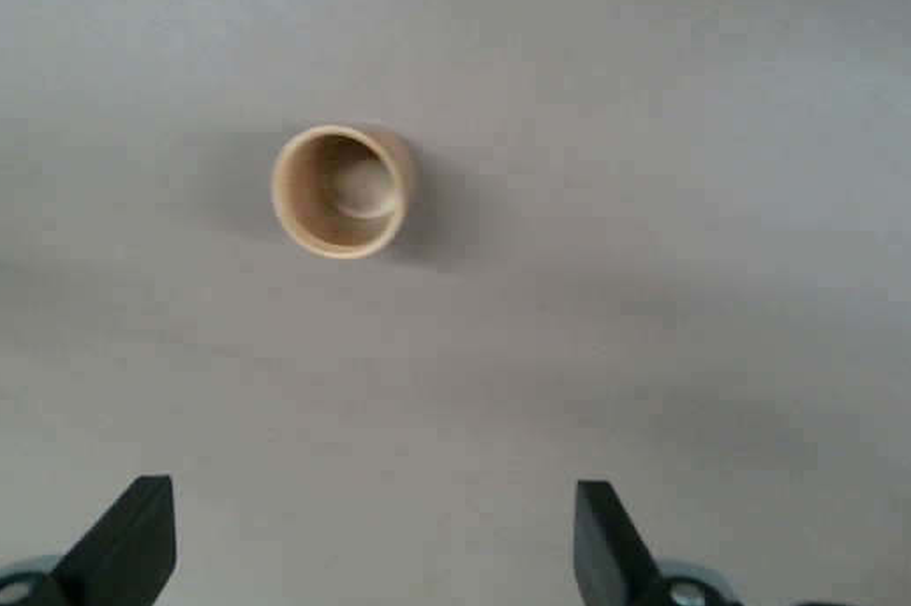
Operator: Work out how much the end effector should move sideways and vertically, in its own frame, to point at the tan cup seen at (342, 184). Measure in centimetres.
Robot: left 5, then up 7
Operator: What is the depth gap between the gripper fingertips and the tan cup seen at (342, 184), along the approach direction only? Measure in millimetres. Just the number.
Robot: 383
